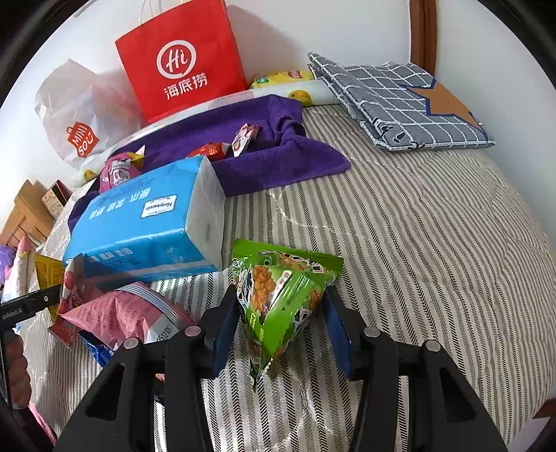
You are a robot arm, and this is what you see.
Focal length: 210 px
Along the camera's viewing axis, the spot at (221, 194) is 7 inches out.
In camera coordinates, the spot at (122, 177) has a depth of 8 inches.
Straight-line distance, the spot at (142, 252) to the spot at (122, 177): 6 inches.
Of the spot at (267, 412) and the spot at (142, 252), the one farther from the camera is the spot at (142, 252).
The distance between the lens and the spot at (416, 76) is 11 inches.
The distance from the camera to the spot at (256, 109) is 12 inches.
